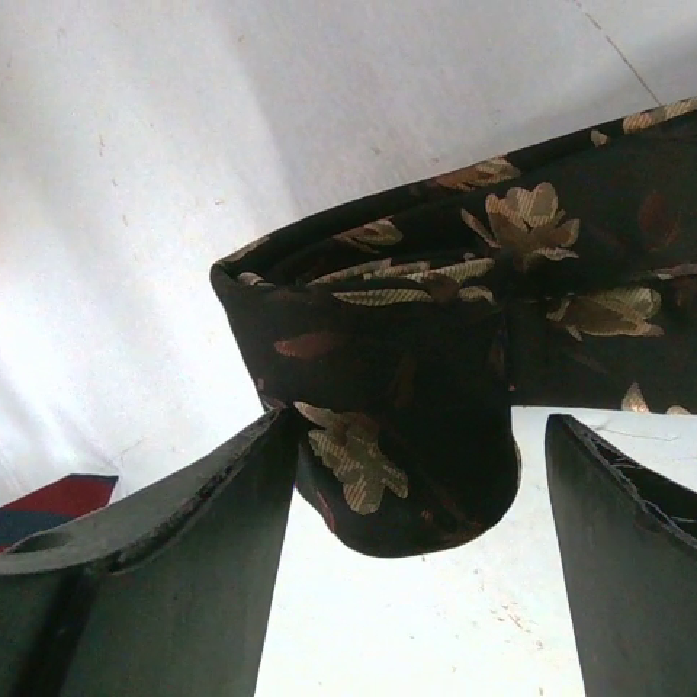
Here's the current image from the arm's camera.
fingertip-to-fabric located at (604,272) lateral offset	Right: 4.6 cm
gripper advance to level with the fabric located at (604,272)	3.1 cm
